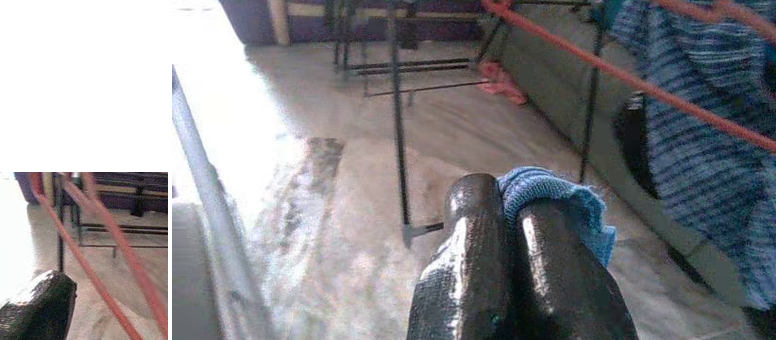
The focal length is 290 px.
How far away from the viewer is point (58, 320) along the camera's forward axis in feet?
0.280

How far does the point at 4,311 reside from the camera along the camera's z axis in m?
0.076

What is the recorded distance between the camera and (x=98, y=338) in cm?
97.6

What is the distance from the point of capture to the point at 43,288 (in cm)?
8.5

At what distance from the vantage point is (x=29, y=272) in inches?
48.96

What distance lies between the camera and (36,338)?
0.072 metres
